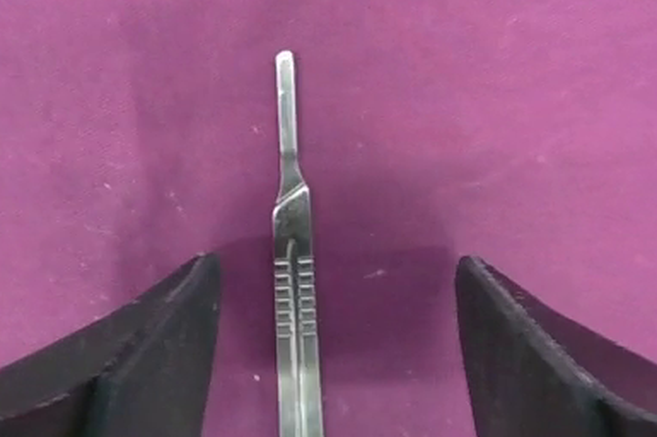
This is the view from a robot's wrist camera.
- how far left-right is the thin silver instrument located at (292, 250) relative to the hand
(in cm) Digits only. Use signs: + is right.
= -1.0
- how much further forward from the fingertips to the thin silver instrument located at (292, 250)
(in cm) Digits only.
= 0.7
